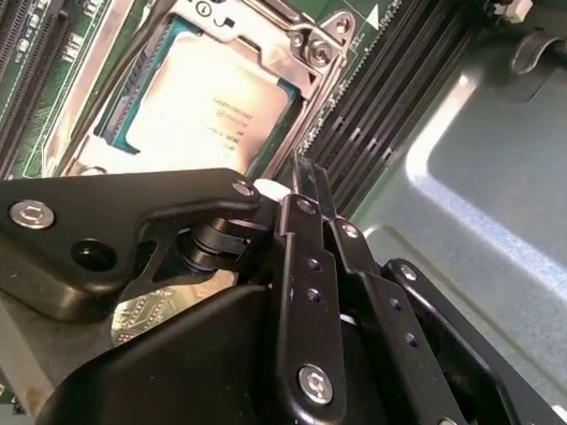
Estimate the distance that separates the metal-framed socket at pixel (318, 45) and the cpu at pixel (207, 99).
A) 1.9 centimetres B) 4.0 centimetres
B) 4.0 centimetres

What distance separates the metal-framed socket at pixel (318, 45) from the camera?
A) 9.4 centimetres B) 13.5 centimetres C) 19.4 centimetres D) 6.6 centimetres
B) 13.5 centimetres

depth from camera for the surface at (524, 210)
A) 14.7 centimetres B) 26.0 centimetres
A) 14.7 centimetres

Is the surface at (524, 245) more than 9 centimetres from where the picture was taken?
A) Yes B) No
A) Yes

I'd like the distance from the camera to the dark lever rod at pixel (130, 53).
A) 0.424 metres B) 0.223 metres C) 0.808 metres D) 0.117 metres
D) 0.117 metres

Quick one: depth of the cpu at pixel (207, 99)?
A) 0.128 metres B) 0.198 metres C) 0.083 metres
A) 0.128 metres

